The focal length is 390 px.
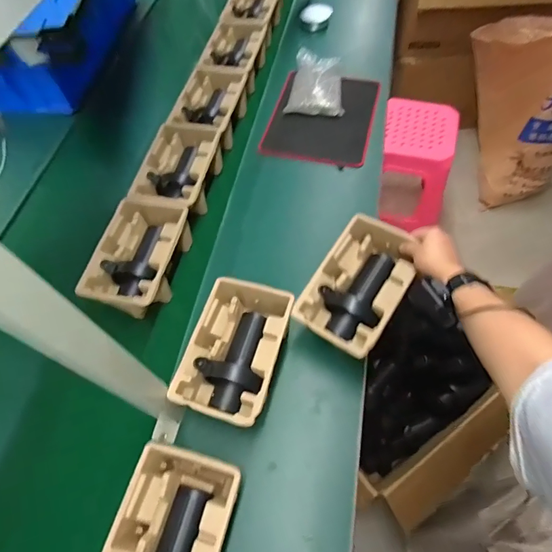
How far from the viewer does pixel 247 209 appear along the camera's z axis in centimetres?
90.9

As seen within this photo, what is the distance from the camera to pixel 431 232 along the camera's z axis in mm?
624

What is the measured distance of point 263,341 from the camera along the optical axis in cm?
63.0

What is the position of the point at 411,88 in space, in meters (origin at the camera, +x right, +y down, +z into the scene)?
(0.597, -0.824, 1.710)

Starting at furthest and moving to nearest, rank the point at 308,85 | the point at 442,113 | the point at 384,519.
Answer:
the point at 442,113 → the point at 384,519 → the point at 308,85

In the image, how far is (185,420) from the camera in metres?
0.68

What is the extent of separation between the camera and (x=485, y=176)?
169.7 cm

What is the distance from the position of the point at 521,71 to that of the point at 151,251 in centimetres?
145.1

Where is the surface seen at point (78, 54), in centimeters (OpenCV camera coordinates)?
(-48.8, -54.6, 96.1)

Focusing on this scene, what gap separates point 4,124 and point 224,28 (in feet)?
2.02

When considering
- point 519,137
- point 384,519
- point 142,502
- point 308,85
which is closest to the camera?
point 142,502

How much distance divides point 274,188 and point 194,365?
48.3 centimetres

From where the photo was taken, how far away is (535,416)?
327 mm

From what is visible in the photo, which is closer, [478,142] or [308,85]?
[308,85]

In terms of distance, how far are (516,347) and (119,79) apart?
1.32m

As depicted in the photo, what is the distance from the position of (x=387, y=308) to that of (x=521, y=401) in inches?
11.11

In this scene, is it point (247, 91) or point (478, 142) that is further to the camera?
point (478, 142)

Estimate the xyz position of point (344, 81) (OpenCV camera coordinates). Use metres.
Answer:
(0.181, -0.510, 1.022)

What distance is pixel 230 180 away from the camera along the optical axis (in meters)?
0.98

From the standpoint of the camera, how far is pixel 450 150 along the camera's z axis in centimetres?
126.7

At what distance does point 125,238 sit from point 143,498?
1.533ft

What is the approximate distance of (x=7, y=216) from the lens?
901 mm

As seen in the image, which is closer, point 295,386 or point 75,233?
point 295,386
